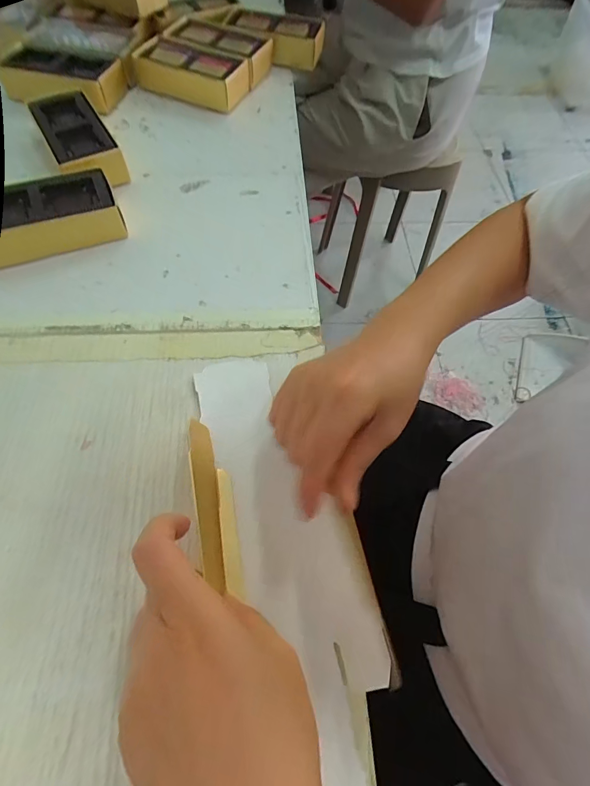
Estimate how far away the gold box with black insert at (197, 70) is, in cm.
44.3
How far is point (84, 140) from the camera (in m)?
0.357
